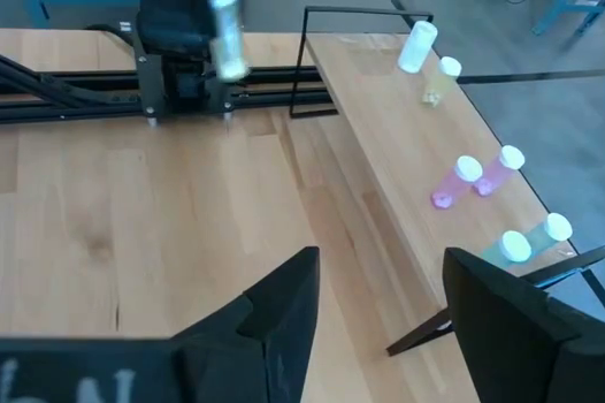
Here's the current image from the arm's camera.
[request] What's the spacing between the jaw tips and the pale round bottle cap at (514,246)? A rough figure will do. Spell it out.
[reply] Two hundred fifty-four millimetres
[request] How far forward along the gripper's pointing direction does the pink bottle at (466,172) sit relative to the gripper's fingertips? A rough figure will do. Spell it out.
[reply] Two hundred forty-seven millimetres
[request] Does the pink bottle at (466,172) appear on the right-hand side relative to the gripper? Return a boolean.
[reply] True
